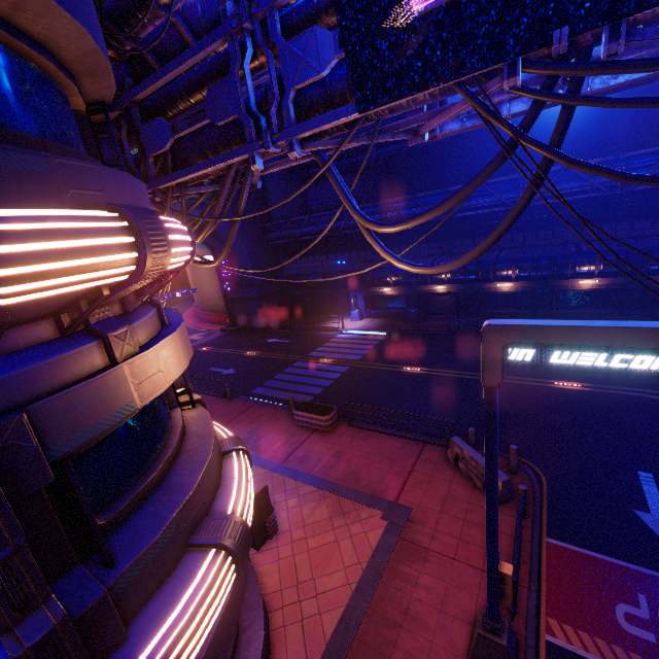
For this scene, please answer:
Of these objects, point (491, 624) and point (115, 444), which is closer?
point (115, 444)

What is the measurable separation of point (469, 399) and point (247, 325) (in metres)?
26.1

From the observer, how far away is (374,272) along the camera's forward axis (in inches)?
1232

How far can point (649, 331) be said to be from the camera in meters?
3.83

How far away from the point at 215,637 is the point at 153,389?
4309 mm

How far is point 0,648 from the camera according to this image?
3.17 meters

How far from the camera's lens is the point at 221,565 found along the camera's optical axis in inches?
184

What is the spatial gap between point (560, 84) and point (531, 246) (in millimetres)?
21263

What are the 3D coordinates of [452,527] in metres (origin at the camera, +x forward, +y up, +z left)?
(9.77, -5.87, -3.65)

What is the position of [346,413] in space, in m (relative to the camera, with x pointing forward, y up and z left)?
(17.05, -4.34, -0.88)

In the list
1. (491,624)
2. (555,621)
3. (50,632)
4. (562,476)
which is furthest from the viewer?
(562,476)

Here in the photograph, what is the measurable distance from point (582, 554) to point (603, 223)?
21462 mm

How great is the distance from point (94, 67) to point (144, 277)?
3.71 meters

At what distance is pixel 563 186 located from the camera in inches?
824

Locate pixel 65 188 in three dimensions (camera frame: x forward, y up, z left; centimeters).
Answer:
(354, 151, 284)

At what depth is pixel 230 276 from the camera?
36281 mm

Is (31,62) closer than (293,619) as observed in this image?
Yes

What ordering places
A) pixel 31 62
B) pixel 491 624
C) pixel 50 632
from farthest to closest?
pixel 491 624 → pixel 31 62 → pixel 50 632

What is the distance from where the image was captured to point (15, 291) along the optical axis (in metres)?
2.63

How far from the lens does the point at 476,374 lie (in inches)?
747

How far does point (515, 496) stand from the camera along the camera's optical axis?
1047 centimetres

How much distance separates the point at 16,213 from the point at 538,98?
6.47 m

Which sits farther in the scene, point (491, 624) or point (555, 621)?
point (555, 621)
